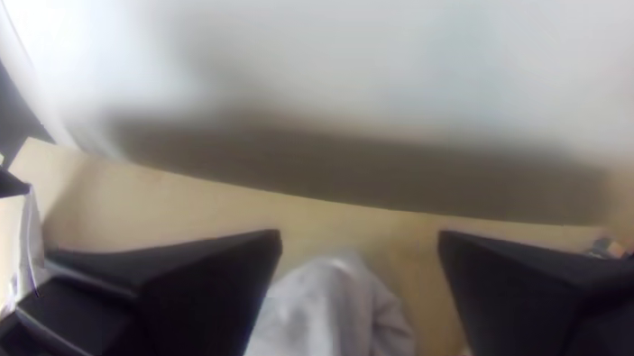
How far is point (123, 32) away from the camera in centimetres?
41.8

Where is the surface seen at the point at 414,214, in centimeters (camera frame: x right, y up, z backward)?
(8.2, -3.2, -25.3)

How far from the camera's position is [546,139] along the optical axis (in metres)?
0.357

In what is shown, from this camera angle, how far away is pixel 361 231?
10.00 inches

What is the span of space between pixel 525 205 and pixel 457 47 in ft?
1.231

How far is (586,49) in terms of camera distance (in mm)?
229

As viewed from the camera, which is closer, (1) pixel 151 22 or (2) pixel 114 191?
(2) pixel 114 191

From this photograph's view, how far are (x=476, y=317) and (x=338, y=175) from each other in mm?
497

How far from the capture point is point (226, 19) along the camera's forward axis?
0.358 m

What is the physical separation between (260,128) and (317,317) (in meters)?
0.373

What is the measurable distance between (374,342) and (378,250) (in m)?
0.075

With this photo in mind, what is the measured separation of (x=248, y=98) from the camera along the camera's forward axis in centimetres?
47.2

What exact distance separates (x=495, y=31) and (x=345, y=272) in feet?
0.946

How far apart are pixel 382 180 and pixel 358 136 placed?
4.66 inches

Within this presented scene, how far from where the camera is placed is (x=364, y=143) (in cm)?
48.1

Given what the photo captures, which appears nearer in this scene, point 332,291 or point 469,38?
point 332,291

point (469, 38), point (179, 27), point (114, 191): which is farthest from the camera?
point (179, 27)

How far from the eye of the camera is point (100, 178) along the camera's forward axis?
357 millimetres

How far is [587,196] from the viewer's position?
0.422m

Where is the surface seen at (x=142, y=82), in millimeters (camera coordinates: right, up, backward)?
(-343, 174, -511)

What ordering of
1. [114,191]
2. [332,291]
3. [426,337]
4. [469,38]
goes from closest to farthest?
[426,337]
[332,291]
[469,38]
[114,191]

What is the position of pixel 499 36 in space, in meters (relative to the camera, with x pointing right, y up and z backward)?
(0.194, 0.154, -0.268)

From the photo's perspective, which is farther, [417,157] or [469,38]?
[417,157]
